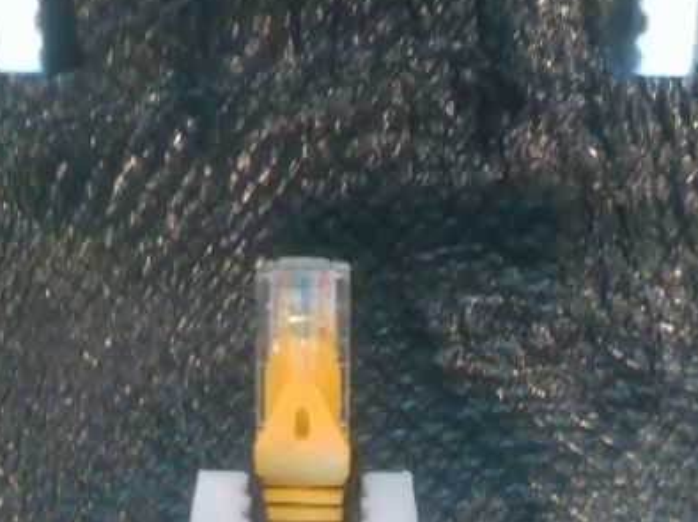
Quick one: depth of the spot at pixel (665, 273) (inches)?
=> Depth: 15.2 in.
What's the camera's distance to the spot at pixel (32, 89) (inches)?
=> 16.6 in, roughly.
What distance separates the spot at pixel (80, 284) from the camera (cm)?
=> That's 40.9 cm.
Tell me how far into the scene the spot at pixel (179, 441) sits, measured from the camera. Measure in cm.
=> About 39.5 cm from the camera.
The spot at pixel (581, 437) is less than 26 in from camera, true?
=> yes
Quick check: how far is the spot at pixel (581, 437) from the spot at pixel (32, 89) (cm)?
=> It comes to 24.6 cm.
